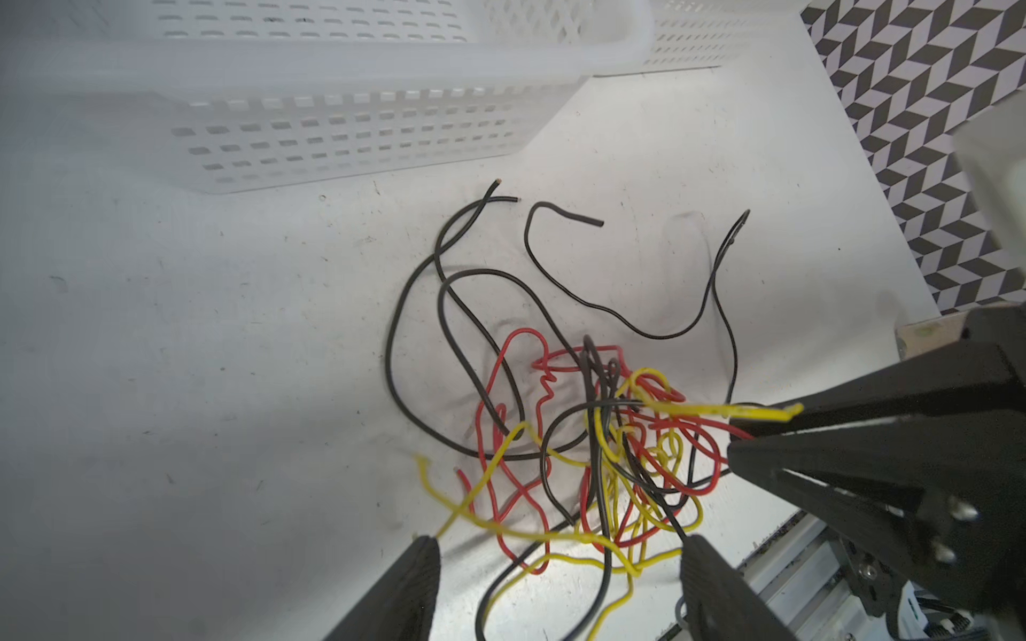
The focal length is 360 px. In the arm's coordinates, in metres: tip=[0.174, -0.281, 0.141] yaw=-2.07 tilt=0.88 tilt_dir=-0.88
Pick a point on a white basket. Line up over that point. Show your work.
White basket: at (247, 94)
Where the gripper would land: (455, 516)
Gap right in the picture ≈ -0.096 m
Gap up in the picture ≈ 0.129 m
Picture right, in the arm's axes = (cos(yaw), sin(yaw)) = (cos(-2.07), sin(-2.07)) = (-0.479, -0.878)
Picture up, in the arm's axes = (-sin(yaw), cos(yaw)) = (0.878, -0.479)
Move = gap right * picture right + gap up * picture up = -0.096 * (-0.479, -0.878) + 0.129 * (0.878, -0.479) = (0.159, 0.022) m
Target = tip + move = (0.174, -0.281) + (0.159, 0.022) = (0.333, -0.259) m
Distance to move = sqrt(0.159^2 + 0.022^2) = 0.161 m
Lined up to begin with (within 0.02 m)? 0.161 >= 0.02, so no
